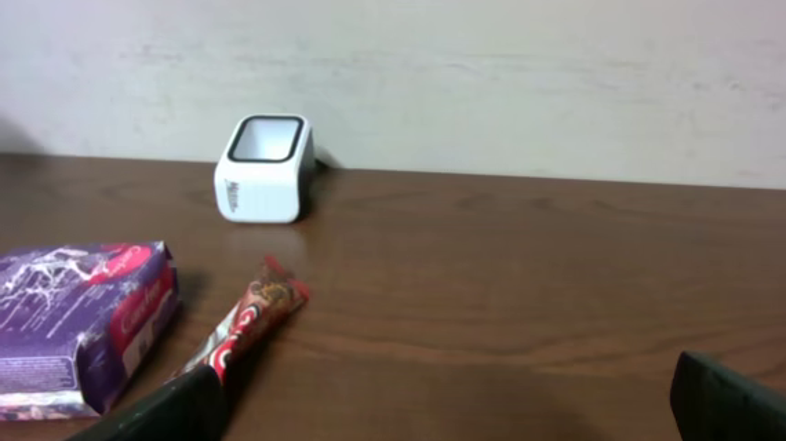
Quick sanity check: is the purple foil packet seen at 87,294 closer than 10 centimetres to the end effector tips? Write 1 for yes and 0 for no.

0

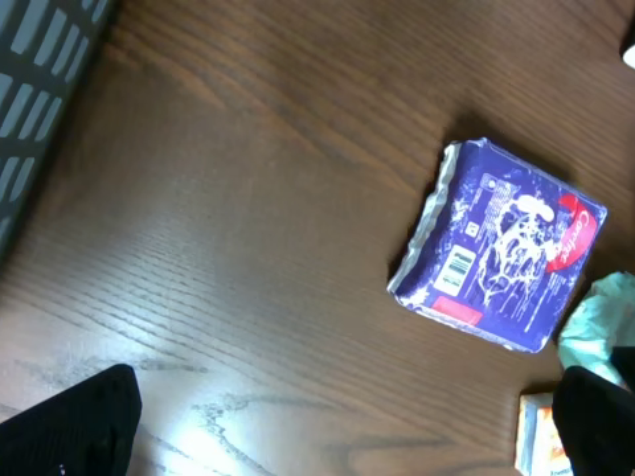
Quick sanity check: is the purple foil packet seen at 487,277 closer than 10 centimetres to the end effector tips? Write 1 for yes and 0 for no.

0

